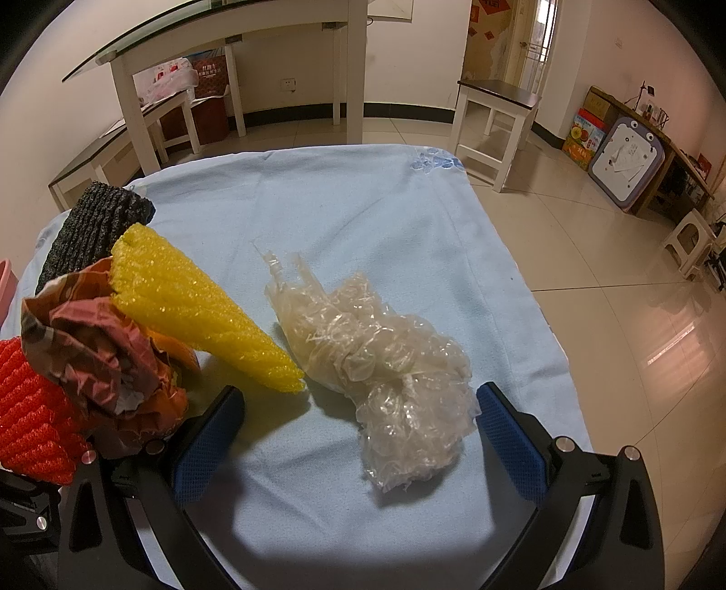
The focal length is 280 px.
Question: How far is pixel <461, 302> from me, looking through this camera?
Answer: Roughly 142 millimeters

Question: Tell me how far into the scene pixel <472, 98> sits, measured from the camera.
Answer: Roughly 833 millimeters

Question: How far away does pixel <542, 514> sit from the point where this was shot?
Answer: Roughly 41 millimeters

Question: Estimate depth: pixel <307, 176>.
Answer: Roughly 209 millimeters

